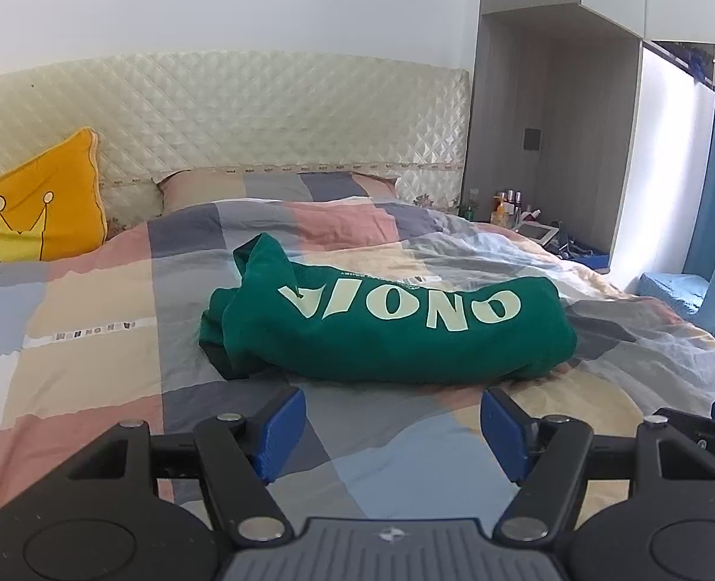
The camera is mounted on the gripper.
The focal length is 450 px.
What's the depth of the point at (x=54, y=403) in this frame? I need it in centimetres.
roughly 46.7 centimetres
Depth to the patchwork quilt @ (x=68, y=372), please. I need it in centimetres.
roughly 53.1 centimetres
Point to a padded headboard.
(x=205, y=122)
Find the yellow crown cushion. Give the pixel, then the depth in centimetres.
(x=20, y=217), 88.8 centimetres
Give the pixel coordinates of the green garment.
(x=395, y=330)
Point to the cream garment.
There isn't a cream garment in this view.
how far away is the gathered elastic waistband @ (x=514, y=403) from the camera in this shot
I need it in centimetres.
The camera can't see the gathered elastic waistband from here.
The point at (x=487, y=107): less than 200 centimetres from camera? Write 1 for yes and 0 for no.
1
